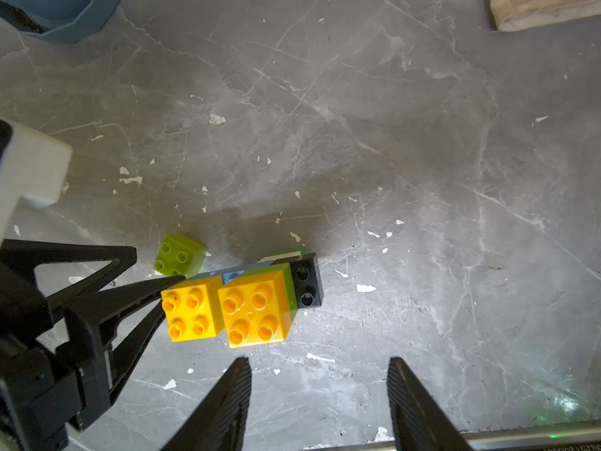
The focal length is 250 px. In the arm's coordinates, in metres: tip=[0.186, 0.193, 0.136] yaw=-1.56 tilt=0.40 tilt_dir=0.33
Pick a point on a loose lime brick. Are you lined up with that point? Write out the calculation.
Loose lime brick: at (178, 256)
Spot straight below the gripper: (335, 272)
Gap right in the picture ≈ -0.134 m
Gap up in the picture ≈ 0.015 m
Picture right, in the arm's axes = (cos(yaw), sin(yaw)) = (cos(-1.56), sin(-1.56)) = (0.011, -1.000)
Picture up, in the arm's axes = (-sin(yaw), cos(yaw)) = (1.000, 0.011)
Move = gap right × picture right + gap up × picture up = -0.134 × (0.011, -1.000) + 0.015 × (1.000, 0.011) = (0.014, 0.134) m
Target = tip + move = (0.186, 0.193) + (0.014, 0.134) = (0.200, 0.327) m
Distance to move = √(0.014² + 0.134²) = 0.135 m
Lined up (within 0.02 m)? 0.135 ≥ 0.02, so no
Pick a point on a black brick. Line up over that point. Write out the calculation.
Black brick: at (308, 284)
Spot straight below the gripper: (335, 272)
Gap right in the picture ≈ -0.016 m
Gap up in the picture ≈ 0.005 m, ignoring height (the point only appears below the landing spot because of the viewpoint)
Picture right, in the arm's axes = (cos(yaw), sin(yaw)) = (cos(-1.56), sin(-1.56)) = (0.011, -1.000)
Picture up, in the arm's axes = (-sin(yaw), cos(yaw)) = (1.000, 0.011)
Move = gap right × picture right + gap up × picture up = -0.016 × (0.011, -1.000) + 0.005 × (1.000, 0.011) = (0.005, 0.016) m
Target = tip + move = (0.186, 0.193) + (0.005, 0.016) = (0.191, 0.209) m
Distance to move = √(0.005² + 0.016²) = 0.017 m
Lined up before moving (within 0.02 m)? 0.017 < 0.02, so yes
